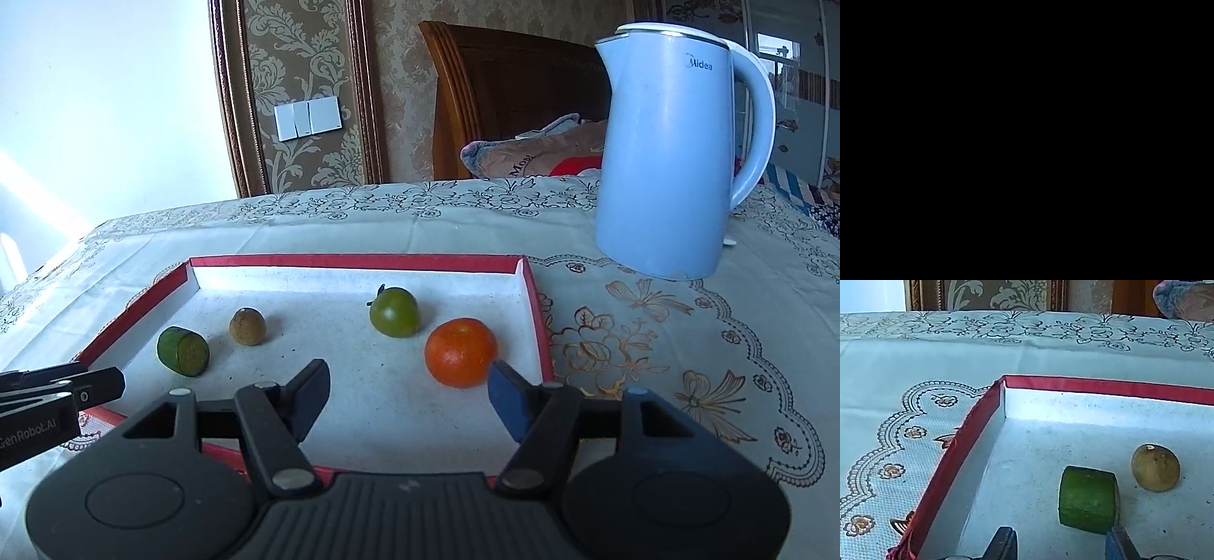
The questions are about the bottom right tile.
I'd like to know the width of the small brown round fruit at [1155, 467].
(A) 2 cm
(B) 3 cm

(B) 3 cm

need distance the small brown round fruit at [1155, 467] to the shallow red-edged tray at [969, 444]
(A) 22 cm
(B) 11 cm
(C) 43 cm

(B) 11 cm

